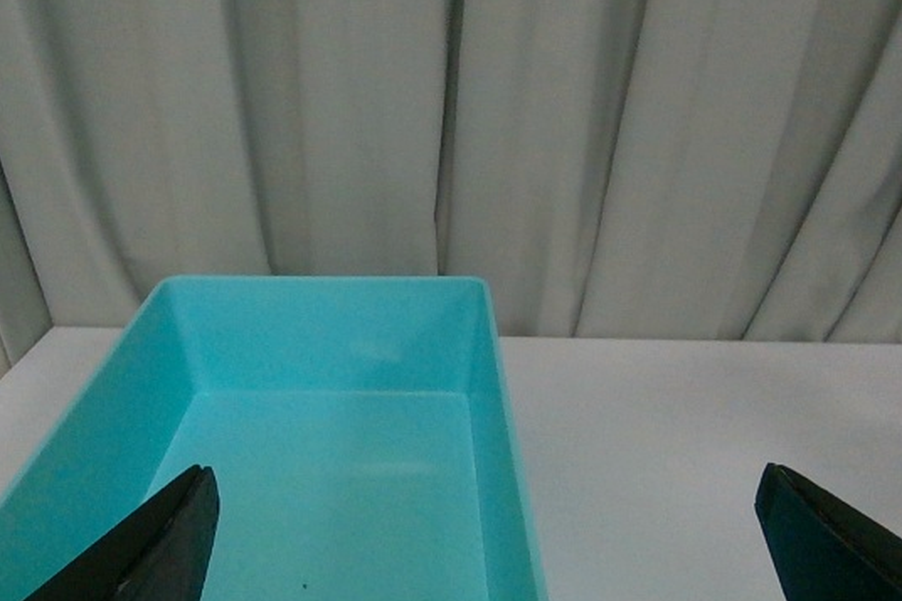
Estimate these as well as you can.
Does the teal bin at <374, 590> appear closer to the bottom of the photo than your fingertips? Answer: Yes.
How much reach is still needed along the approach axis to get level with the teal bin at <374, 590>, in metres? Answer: 0.174 metres.
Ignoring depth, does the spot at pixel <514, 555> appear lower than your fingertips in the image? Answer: Yes.
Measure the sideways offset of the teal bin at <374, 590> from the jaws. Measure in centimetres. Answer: 3.2 centimetres to the left.
